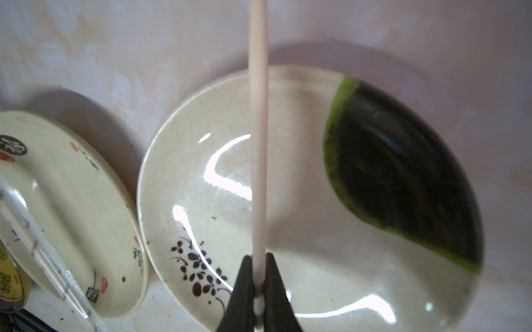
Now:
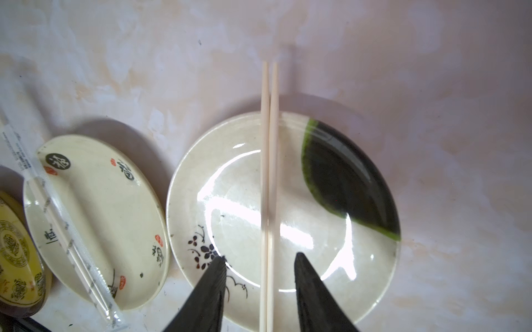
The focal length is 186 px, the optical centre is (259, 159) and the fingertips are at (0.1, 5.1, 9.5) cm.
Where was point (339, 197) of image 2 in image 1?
[378, 200]
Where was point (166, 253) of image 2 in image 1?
[144, 261]
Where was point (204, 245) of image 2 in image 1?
[192, 252]
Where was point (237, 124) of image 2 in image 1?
[226, 90]
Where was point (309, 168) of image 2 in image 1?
[335, 158]
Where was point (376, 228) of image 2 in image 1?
[436, 250]
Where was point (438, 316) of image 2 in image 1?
out of view
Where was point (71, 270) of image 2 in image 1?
[41, 273]
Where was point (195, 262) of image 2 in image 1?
[181, 272]
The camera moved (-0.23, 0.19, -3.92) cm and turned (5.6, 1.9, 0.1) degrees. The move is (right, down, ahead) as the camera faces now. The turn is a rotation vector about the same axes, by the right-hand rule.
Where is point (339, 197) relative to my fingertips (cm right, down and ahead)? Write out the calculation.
Same point in image 1: (378, 200)
Lens distortion: small
With the camera's turn undone = (378, 200) rotated by (-5.6, -1.9, -0.1) degrees = (373, 218)
Disparity in x = 373 - 339 = 34 px
Pixels from centre = 373 - 259 = 114 px
Depth = (focal length × move right - pixels from centre × move ahead) / disparity = (186 × (-0.23) - 114 × (-3.92)) / 34 = (-42.78 - (-446.88)) / 34 = 404.1 / 34 = 11.9 cm
Right of the camera ≈ 5.1 cm
Down from the camera ≈ 2.2 cm
Offset = (right, down, depth) - fingertips = (5.1, 2.2, 11.9) - (0.1, 5.1, 9.5) = (5.0, -2.9, 2.4) cm
Is that point where the fingertips would close? no
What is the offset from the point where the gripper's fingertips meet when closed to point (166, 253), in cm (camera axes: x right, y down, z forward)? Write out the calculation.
Same point in image 1: (144, 261)
Lens distortion: small
With the camera's turn undone = (144, 261) rotated by (-5.6, -1.9, -0.1) degrees = (128, 289)
Disparity in x = 128 - 166 = -38 px
Pixels from centre = 128 - 259 = -131 px
Depth = (focal length × move right - pixels from centre × move ahead) / disparity = (186 × (-0.23) - (-131) × (-3.92)) / (-38) = (-42.78 - 513.52) / (-38) = -556.3 / (-38) = 14.6 cm
Right of the camera ≈ -7.3 cm
Down from the camera ≈ 6.9 cm
Offset = (right, down, depth) - fingertips = (-7.3, 6.9, 14.6) - (0.1, 5.1, 9.5) = (-7.4, 1.8, 5.1) cm
Is that point where the fingertips would close? no
